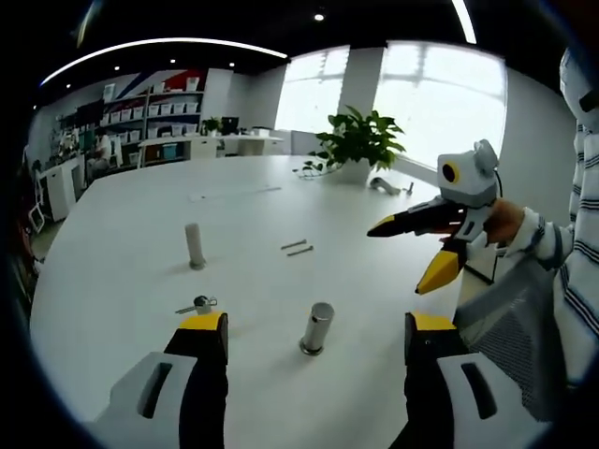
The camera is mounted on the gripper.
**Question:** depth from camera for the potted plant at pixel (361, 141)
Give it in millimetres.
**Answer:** 797 mm.

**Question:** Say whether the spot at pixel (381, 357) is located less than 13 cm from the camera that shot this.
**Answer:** No.

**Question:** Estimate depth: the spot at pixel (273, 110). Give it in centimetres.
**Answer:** 388.7 cm.

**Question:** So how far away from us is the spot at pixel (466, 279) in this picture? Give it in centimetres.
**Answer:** 161.2 cm.

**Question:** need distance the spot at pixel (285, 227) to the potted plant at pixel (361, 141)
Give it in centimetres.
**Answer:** 61.4 cm.

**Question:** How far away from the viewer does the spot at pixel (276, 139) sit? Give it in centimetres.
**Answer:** 307.5 cm.

